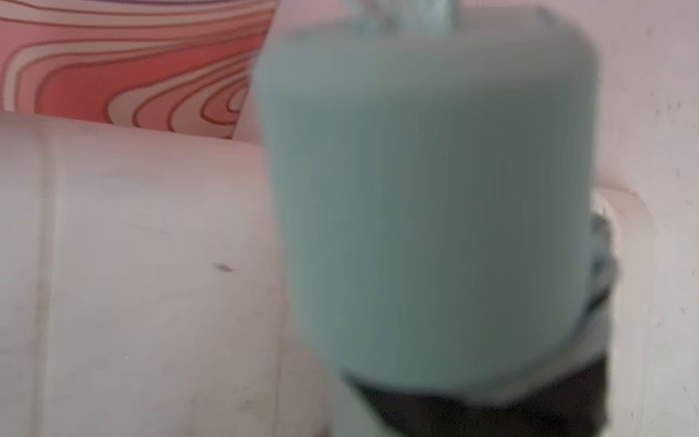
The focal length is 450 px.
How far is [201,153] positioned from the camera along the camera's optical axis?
7.24 inches

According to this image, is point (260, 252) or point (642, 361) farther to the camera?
point (642, 361)

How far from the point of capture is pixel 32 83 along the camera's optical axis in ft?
1.490

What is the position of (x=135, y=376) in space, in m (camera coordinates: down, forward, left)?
(0.047, 0.170, 0.065)

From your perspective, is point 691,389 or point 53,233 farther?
point 691,389

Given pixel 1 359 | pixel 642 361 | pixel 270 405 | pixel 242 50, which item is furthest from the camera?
pixel 242 50

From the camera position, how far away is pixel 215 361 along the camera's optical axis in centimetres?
18.7

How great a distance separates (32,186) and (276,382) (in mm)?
108

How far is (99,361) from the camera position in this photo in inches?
6.42

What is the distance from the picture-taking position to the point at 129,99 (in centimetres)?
49.8

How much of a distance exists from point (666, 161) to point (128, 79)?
473mm

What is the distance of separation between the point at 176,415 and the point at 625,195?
0.756ft

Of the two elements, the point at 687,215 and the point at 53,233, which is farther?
the point at 687,215

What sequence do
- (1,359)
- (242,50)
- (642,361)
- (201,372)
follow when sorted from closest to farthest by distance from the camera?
(1,359), (201,372), (642,361), (242,50)

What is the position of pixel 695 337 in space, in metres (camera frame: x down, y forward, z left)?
(0.061, 0.206, -0.183)

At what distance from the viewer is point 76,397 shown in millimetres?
160

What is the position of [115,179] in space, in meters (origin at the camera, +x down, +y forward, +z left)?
(-0.012, 0.162, 0.069)

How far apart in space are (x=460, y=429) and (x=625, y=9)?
0.263 metres

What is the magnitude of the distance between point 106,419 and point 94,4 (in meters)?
0.383

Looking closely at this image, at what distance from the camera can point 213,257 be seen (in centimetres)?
18.3

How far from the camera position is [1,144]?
0.146m

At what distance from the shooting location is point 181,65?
50.0cm

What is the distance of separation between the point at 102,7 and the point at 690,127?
473 millimetres
